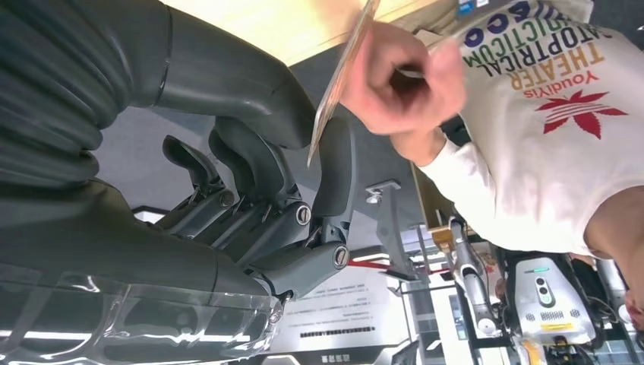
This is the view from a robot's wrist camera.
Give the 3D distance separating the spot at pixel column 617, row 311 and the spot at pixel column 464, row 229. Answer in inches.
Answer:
The spot at pixel column 617, row 311 and the spot at pixel column 464, row 229 are 29.6 in apart.
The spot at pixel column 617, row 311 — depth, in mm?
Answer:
The camera is separated from the spot at pixel column 617, row 311 by 1464 mm.
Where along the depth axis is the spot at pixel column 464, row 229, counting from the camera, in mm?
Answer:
Looking through the camera, the spot at pixel column 464, row 229 is about 1956 mm away.
